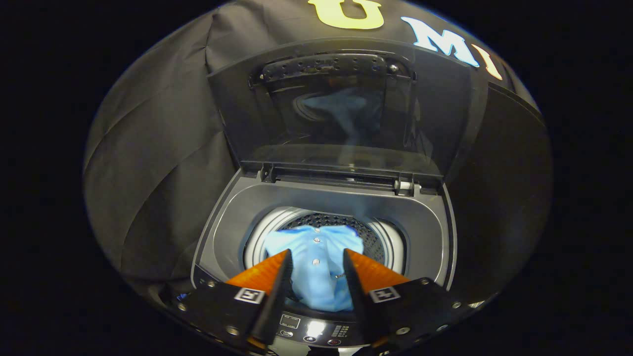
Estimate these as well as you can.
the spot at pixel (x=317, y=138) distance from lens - 0.226 meters
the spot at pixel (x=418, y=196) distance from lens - 0.198 meters
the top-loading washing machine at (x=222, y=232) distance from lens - 0.215 meters
